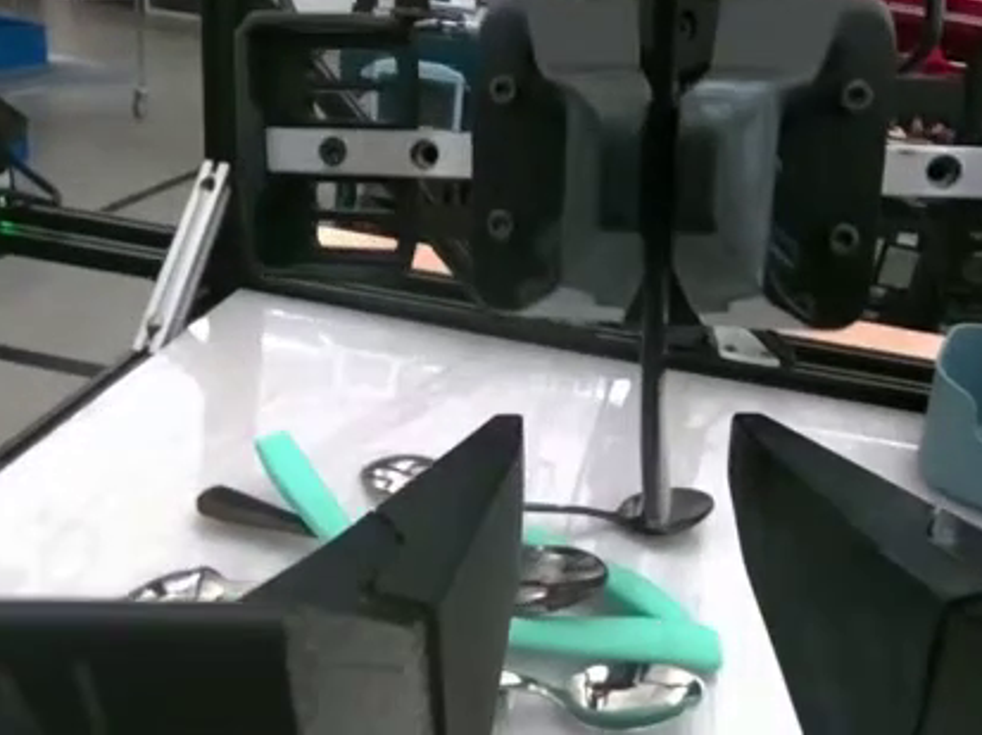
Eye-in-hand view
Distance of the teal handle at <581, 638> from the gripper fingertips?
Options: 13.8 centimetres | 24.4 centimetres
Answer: 24.4 centimetres
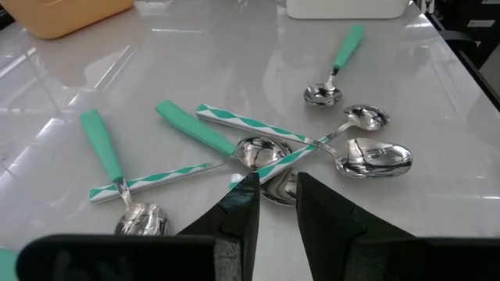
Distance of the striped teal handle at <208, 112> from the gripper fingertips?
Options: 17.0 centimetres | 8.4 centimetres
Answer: 17.0 centimetres
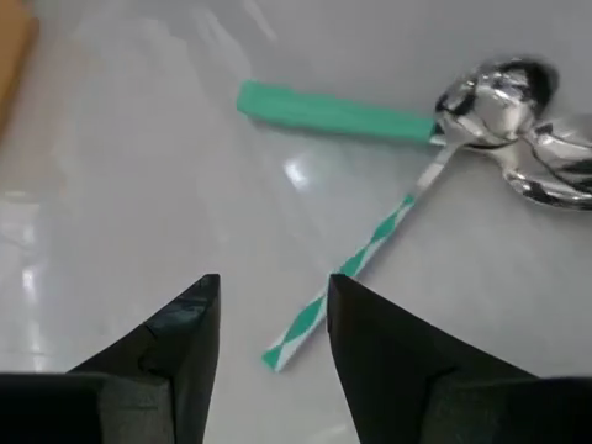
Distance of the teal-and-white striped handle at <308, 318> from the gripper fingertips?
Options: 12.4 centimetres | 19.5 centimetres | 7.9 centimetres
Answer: 7.9 centimetres
